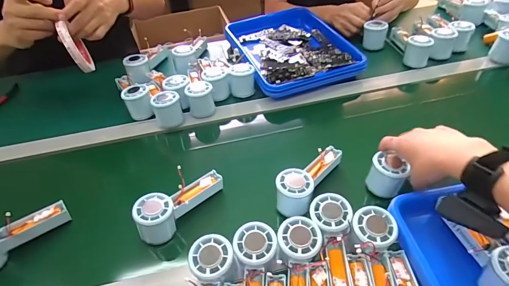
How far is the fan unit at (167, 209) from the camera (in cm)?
53.4
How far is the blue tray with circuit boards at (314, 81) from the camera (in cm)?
83.4
